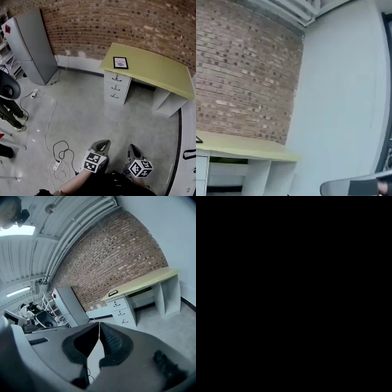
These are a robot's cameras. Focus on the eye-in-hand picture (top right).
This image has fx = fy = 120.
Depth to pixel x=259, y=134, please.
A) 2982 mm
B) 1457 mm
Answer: B
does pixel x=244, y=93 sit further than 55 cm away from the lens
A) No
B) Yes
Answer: B
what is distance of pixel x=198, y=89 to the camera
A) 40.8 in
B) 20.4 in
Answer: A
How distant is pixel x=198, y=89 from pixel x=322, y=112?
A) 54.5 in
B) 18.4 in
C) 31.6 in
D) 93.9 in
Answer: A
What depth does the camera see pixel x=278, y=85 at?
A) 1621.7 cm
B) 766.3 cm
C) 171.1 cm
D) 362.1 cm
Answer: C
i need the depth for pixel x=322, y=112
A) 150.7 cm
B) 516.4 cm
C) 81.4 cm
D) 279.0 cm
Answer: A
